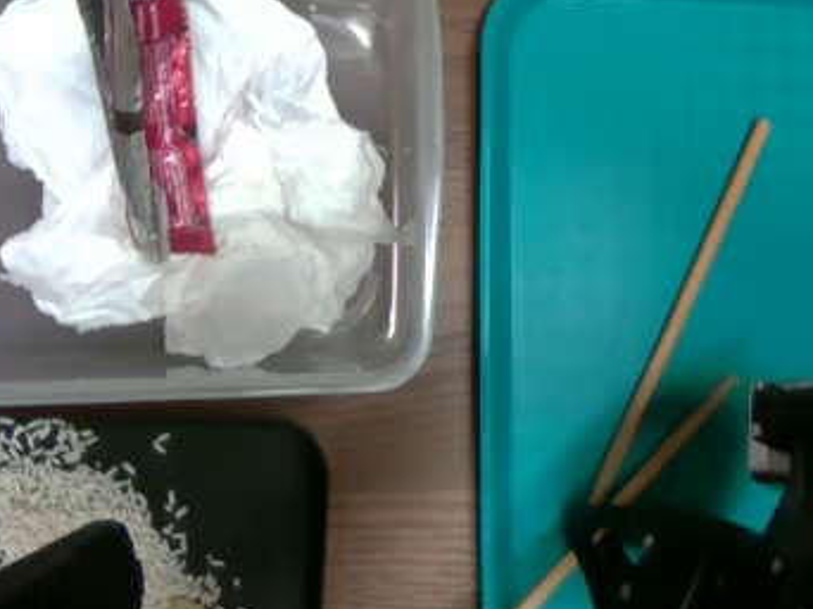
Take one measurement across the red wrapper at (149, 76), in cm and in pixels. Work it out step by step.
Physical size ≈ 3.1 cm
Opposite edges: (101, 86), (190, 69)
Size in the image = √((190 - 101)² + (86 - 69)²) = 91 px
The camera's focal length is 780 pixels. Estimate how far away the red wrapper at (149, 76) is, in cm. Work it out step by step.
Distance from the camera = focal length · physical size / size in the image = 780 · 3.1 / 91 = 26.6 cm
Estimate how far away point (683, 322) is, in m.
0.39
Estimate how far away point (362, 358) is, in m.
0.36
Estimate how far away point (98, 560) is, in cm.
8.6
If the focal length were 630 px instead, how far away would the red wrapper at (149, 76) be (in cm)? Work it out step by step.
Distance from the camera = focal length · physical size / size in the image = 630 · 3.1 / 91 = 21.5 cm
